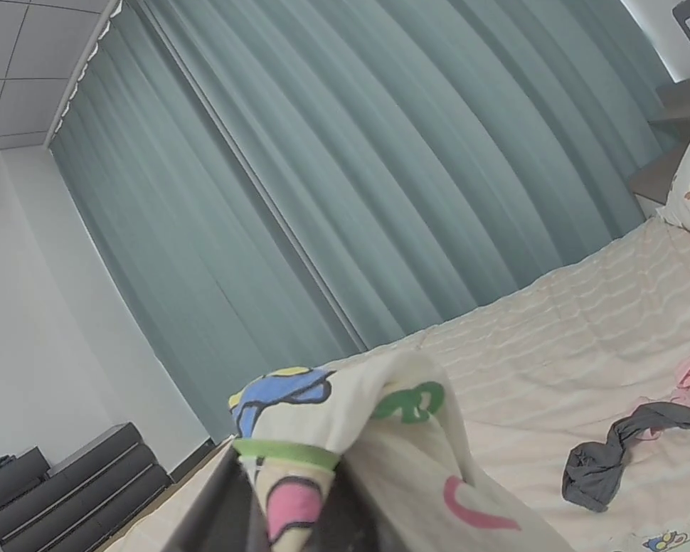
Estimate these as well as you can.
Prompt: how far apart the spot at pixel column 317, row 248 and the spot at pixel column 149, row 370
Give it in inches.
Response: About 68.4 inches, straight-line.

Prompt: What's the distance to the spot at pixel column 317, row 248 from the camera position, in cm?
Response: Somewhere near 175.6 centimetres.

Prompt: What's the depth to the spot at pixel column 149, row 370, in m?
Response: That's 2.493 metres.

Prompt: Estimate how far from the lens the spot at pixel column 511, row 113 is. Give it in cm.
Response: 127.0 centimetres, roughly.

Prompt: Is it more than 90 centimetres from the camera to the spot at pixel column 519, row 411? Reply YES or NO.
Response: NO

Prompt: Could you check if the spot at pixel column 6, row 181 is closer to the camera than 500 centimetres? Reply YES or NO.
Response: YES

